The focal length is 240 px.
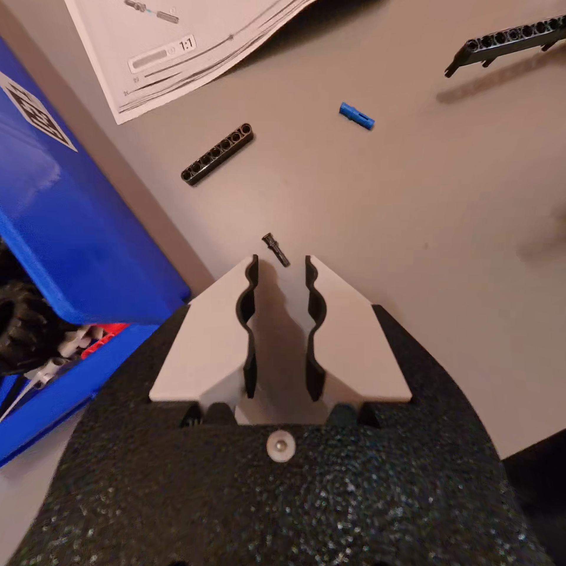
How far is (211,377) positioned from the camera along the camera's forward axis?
0.222 ft

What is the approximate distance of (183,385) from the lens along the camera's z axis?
6.6 centimetres

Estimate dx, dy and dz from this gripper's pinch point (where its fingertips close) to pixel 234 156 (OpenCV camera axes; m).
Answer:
(-0.033, -0.070, 0.006)

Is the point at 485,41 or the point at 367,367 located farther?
the point at 485,41

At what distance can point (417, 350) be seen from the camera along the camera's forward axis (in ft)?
0.25

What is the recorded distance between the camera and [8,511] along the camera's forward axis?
0.18 m

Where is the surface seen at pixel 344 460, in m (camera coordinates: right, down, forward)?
(0.012, 0.036, 0.048)

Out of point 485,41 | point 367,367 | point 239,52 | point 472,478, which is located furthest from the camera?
point 239,52

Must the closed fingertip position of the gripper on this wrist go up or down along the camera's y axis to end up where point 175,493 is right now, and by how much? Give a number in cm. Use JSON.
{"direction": "down", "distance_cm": 5.3}

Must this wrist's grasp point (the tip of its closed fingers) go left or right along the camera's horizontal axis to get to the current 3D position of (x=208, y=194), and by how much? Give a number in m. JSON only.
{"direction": "left", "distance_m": 0.051}

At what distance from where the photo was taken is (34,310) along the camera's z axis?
0.438ft

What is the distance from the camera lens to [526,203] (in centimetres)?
15.2

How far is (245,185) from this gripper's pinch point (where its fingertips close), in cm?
5.8

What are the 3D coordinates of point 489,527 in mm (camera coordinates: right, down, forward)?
(35, 41, 40)

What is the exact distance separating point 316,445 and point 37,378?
0.19 meters

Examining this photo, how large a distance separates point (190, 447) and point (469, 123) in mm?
218

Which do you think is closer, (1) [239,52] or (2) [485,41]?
(2) [485,41]

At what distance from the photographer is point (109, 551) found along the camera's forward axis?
38mm

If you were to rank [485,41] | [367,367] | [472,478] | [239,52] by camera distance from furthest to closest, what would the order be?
[239,52] → [485,41] → [367,367] → [472,478]

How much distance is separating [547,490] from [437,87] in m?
0.28

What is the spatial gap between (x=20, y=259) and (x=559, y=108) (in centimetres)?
27.6

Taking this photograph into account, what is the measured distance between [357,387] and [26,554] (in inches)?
2.78

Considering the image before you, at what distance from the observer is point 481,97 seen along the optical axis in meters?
0.15

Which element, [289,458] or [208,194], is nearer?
[289,458]

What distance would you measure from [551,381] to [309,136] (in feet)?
0.75

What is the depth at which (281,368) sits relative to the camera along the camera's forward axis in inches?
6.58

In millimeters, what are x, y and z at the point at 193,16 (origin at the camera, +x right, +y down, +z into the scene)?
(-57, -170, 152)
